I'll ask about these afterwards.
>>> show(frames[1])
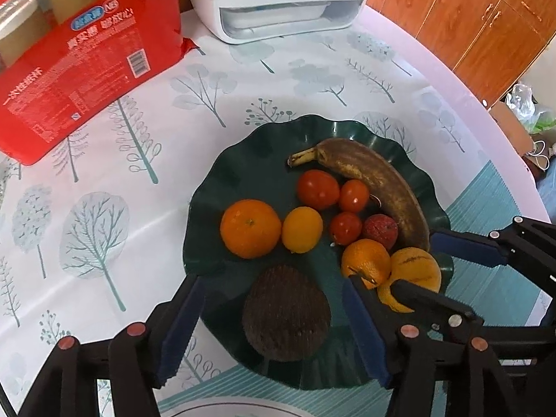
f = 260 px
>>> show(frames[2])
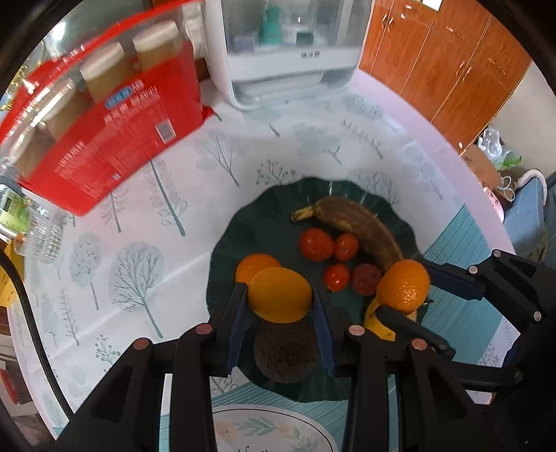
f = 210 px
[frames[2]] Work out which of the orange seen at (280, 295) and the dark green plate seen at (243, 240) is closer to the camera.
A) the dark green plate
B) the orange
B)
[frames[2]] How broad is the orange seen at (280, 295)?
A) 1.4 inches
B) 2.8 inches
A)
